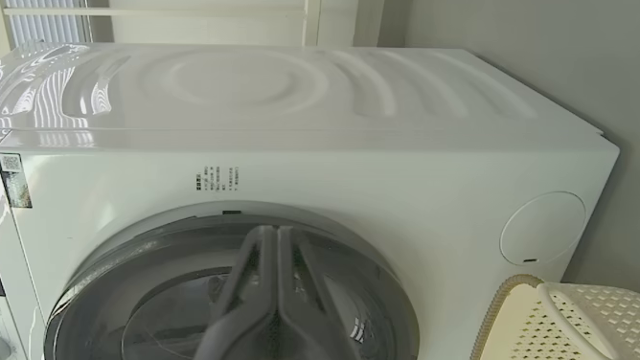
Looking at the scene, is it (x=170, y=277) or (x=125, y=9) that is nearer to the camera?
(x=170, y=277)

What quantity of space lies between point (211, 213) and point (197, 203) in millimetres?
26

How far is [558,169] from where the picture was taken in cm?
55.0

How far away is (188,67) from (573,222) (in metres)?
0.51

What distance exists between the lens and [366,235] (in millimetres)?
557

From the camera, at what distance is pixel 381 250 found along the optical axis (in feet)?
1.89

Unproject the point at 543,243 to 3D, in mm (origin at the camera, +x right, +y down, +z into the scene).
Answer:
(269, 77, 610)

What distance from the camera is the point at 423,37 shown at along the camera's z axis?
1.12m

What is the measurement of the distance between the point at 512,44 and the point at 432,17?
335mm

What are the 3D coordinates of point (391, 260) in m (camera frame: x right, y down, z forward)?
(0.084, 0.097, 0.586)

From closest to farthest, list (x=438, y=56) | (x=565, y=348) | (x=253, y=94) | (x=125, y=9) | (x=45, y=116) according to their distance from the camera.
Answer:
1. (x=45, y=116)
2. (x=253, y=94)
3. (x=565, y=348)
4. (x=438, y=56)
5. (x=125, y=9)

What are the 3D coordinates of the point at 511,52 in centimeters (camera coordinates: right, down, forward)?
(30.2, -20.4, 78.4)

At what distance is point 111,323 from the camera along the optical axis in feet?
1.75

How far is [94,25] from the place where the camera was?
1.13 meters

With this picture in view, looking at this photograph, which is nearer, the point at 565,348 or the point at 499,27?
the point at 565,348

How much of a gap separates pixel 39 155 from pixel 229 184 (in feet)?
0.62

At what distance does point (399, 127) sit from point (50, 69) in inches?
17.52

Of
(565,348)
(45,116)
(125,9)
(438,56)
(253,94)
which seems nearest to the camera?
(45,116)

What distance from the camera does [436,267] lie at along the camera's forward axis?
1.980 feet

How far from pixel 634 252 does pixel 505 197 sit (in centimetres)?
15.2

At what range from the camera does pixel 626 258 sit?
57.6 cm

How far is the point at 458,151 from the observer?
51.3cm

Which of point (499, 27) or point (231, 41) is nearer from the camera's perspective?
point (499, 27)
